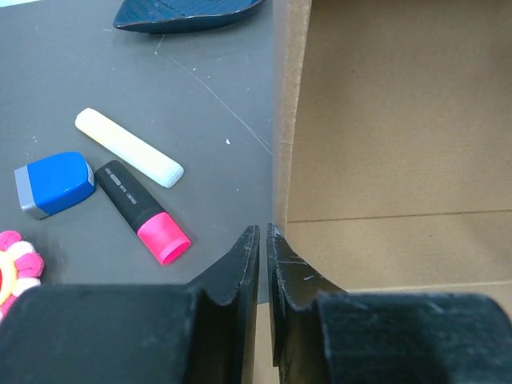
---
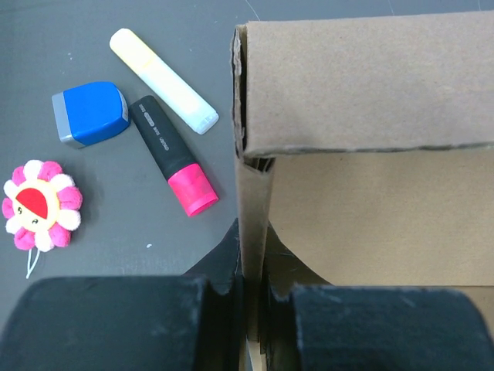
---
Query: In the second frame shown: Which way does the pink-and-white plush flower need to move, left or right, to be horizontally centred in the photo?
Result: right
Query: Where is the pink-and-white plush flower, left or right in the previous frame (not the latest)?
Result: left
